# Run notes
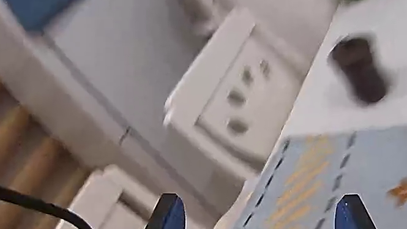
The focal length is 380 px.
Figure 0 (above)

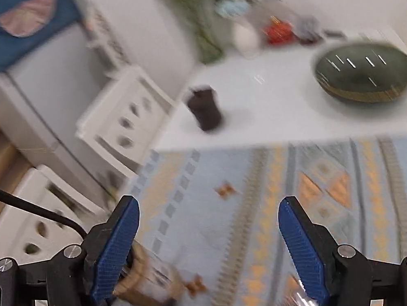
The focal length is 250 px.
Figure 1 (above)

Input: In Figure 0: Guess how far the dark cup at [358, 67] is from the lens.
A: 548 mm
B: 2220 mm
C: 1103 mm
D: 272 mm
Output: A: 548 mm
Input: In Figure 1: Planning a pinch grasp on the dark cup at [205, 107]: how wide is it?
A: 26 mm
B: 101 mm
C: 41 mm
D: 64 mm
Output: D: 64 mm
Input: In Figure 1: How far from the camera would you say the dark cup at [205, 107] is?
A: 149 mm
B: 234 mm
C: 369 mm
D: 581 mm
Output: D: 581 mm
